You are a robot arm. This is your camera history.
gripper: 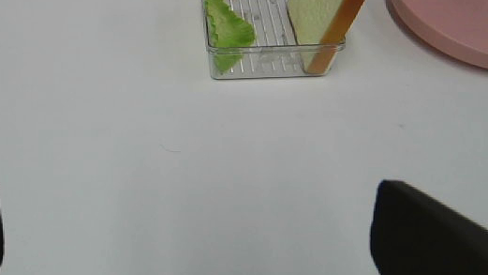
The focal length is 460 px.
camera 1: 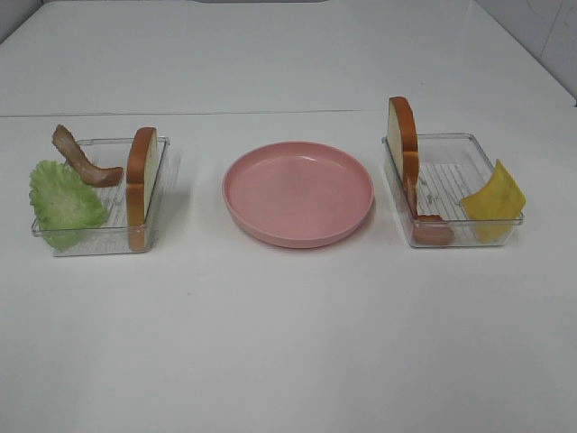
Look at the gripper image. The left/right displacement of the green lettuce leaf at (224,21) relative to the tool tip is 4.7 cm right.
